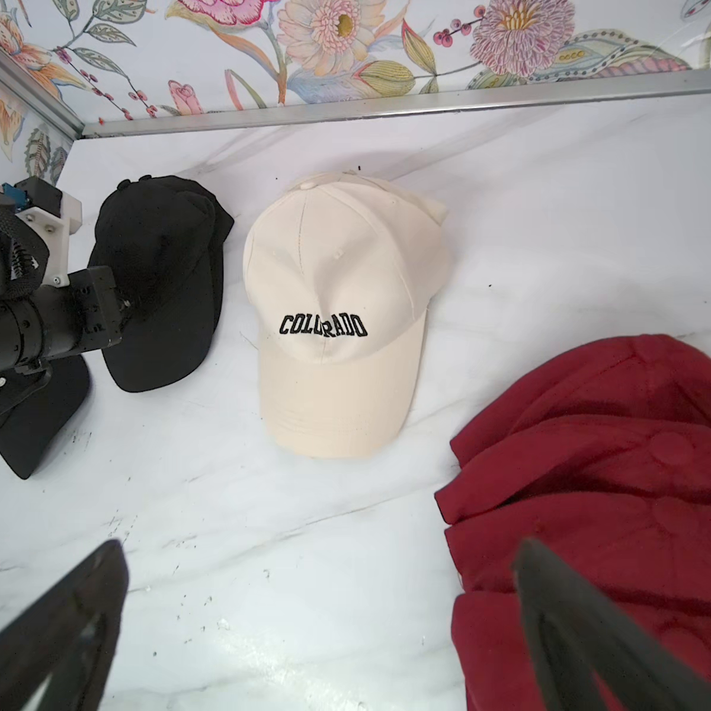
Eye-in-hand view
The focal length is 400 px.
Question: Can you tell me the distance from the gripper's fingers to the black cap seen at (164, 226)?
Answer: It measures 447 mm.

